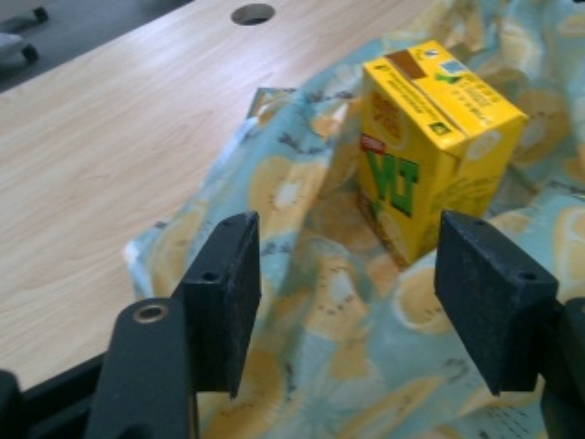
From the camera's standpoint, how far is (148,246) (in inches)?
7.97

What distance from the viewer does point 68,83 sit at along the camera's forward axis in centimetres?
39.4

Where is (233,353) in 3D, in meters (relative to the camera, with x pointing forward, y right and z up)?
(0.077, -0.011, -0.026)

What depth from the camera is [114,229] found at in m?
0.279

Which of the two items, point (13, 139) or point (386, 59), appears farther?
point (13, 139)

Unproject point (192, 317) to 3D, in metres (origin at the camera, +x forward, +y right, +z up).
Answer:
(0.073, -0.018, -0.018)

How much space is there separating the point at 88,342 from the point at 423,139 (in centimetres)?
21.1

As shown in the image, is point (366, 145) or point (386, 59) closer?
point (386, 59)

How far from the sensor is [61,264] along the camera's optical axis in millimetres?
266

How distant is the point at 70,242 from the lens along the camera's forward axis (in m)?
0.276

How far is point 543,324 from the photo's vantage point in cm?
6.8

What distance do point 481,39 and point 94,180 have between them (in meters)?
0.283

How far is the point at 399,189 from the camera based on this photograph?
0.192 m

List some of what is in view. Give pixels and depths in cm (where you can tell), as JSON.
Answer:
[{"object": "cloth", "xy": [331, 302]}, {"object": "carton", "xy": [430, 138], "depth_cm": 15.1}]

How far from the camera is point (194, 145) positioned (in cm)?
32.2

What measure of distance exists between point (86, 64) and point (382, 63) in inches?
13.97

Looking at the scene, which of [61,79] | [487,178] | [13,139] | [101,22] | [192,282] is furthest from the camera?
[101,22]

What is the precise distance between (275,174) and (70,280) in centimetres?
16.7
